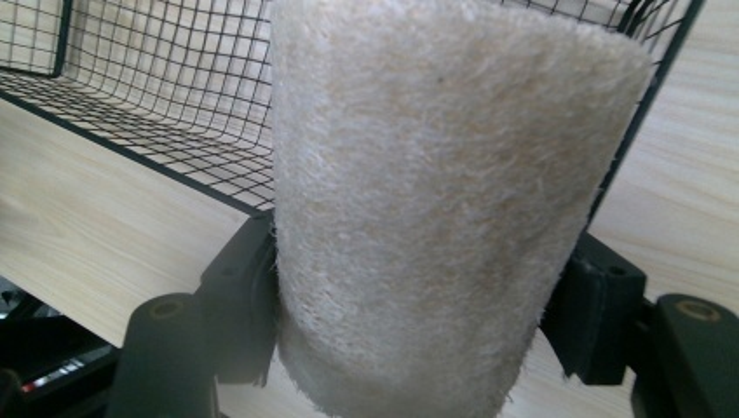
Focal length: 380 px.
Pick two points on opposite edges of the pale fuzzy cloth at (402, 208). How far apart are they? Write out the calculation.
True span ≈ 4.5 cm
Endpoints: (277, 208), (588, 208)
Span in the image = 588 - 277 = 311 px
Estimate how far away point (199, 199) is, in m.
0.271
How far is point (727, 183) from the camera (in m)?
0.177
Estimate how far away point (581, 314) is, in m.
0.074
